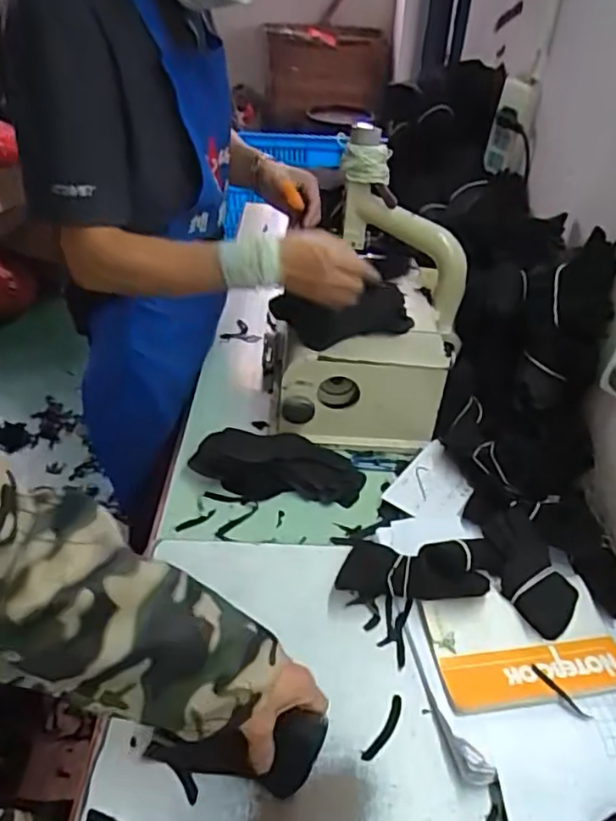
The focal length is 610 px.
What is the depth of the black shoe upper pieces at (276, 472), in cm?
81.6
